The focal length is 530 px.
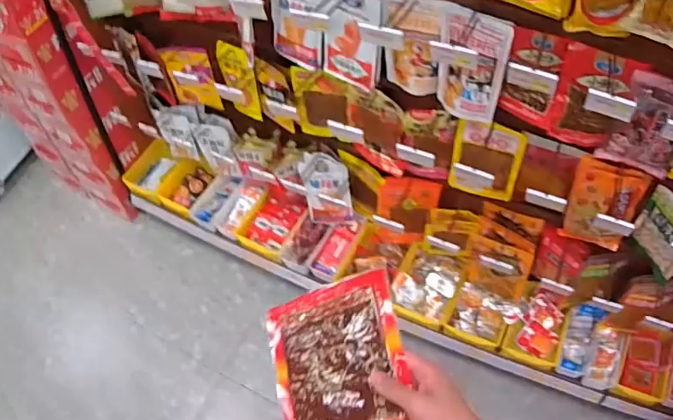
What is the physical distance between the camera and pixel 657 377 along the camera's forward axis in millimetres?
1337

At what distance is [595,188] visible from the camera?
1.085 metres

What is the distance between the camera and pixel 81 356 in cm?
174.0

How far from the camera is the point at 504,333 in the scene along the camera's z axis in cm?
147.4

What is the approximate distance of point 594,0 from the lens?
2.456 feet

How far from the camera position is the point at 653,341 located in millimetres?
1368

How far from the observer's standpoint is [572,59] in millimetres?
925
